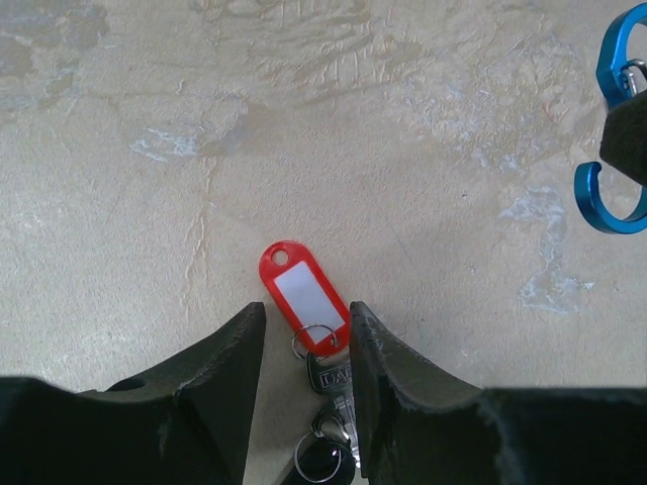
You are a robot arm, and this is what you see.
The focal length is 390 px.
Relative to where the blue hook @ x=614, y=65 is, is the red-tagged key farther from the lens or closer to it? farther
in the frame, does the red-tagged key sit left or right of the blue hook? left
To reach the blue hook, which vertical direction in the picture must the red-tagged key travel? up
